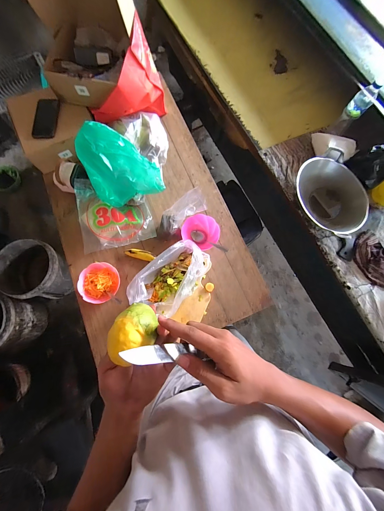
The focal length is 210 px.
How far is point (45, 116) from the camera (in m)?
0.756
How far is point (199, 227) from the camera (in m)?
0.726
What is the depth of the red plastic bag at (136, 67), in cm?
76.0
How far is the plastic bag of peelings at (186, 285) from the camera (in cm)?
66.1
